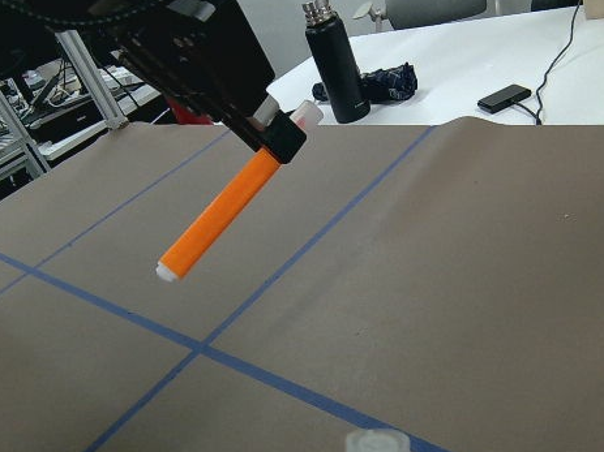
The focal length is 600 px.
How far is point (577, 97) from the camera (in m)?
0.91
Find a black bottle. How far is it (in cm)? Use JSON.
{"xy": [328, 38], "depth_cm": 105.8}
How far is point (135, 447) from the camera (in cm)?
45.9
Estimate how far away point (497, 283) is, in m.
0.47
